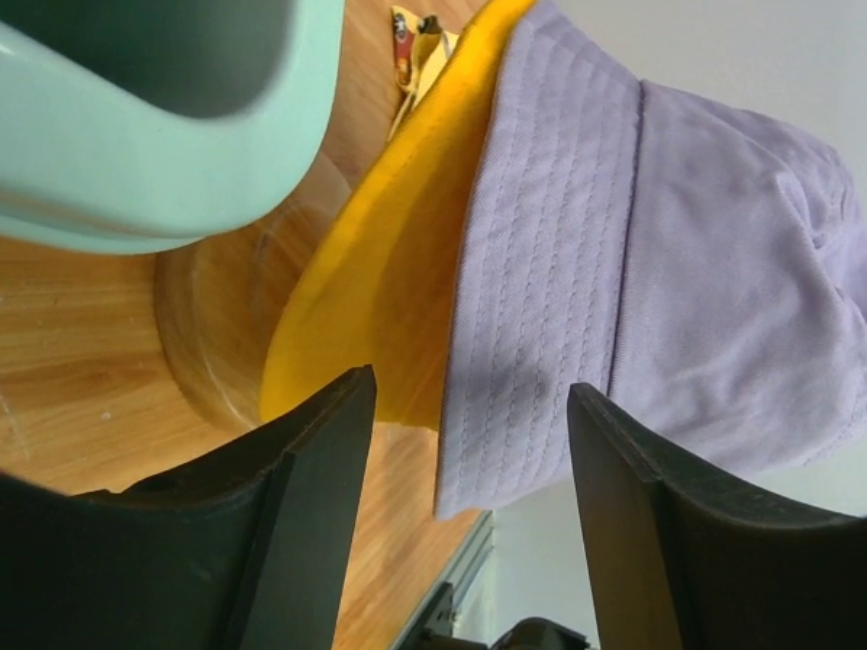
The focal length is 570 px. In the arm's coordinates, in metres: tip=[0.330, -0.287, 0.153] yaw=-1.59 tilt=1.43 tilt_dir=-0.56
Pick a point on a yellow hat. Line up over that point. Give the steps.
Yellow hat: at (371, 301)
Where the gripper would land: (470, 387)
Offset right in the image ≈ 0.009 m (measured parallel to the ground, though from here the point appears left of the landing spot)
Offset up in the image ≈ 0.025 m
Image right, in the arm's axes = (cos(yaw), sin(yaw)) = (cos(-1.59), sin(-1.59)) = (-0.019, -1.000)
Image up, in the arm's axes = (-sin(yaw), cos(yaw)) = (1.000, -0.019)
Move = offset right * image right + offset up * image up = 0.009 * (-0.019, -1.000) + 0.025 * (1.000, -0.019) = (0.025, -0.009) m
Target = tip + move = (0.330, -0.287) + (0.025, -0.009) = (0.355, -0.296) m
Length of the move = sqrt(0.025^2 + (-0.009)^2) = 0.027 m
Lined up before the move (within 0.02 m)? 0.027 >= 0.02, so no
